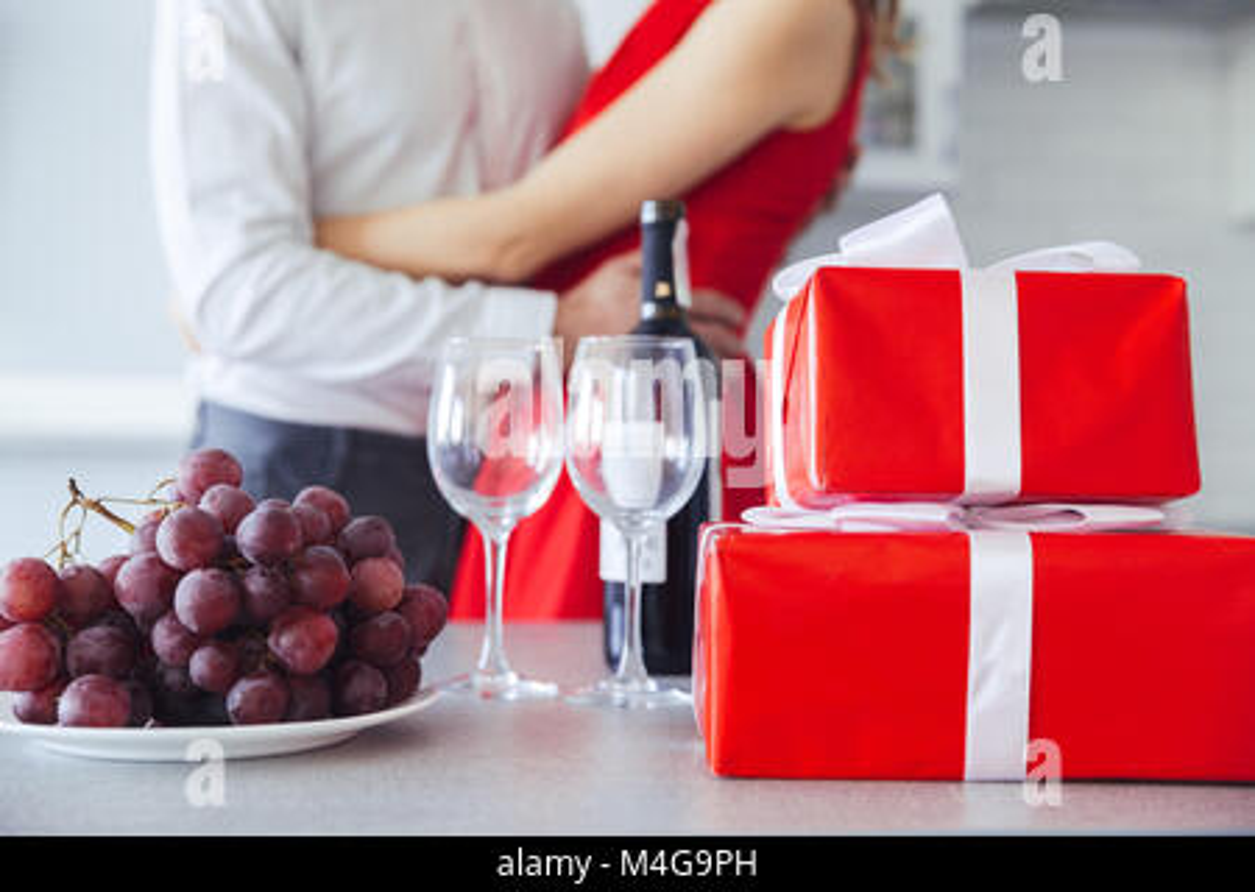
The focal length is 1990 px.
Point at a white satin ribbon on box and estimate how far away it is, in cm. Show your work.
Location: (985, 597)
Edge pixels: (913, 503), (1024, 770)
Size in pixels = sqrt((1024 - 913)^2 + (770 - 503)^2) = 289 px
Real size: about 14.7 cm
Distance = focal length * real size / size in pixels = 1990 * 14.7 / 289 = 101.2 cm
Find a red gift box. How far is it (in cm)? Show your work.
Location: (974, 408)
Edge pixels: (773, 386), (1186, 386)
Size in pixels = 1186 - 773 = 413 px
Real size: about 21.5 cm
Distance = focal length * real size / size in pixels = 1990 * 21.5 / 413 = 103.6 cm
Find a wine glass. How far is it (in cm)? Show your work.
Location: (634, 466)
Edge pixels: (631, 706), (637, 335)
Size in pixels = sqrt((637 - 631)^2 + (706 - 335)^2) = 371 px
Real size: about 21.3 cm
Distance = focal length * real size / size in pixels = 1990 * 21.3 / 371 = 114.3 cm
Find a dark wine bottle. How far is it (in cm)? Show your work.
Location: (695, 514)
Edge pixels: (656, 670), (673, 202)
Size in pixels = sqrt((673 - 656)^2 + (670 - 202)^2) = 468 px
Real size: about 30.7 cm
Distance = focal length * real size / size in pixels = 1990 * 30.7 / 468 = 130.5 cm
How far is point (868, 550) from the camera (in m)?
1.003
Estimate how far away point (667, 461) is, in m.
1.143
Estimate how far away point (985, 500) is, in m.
1.043
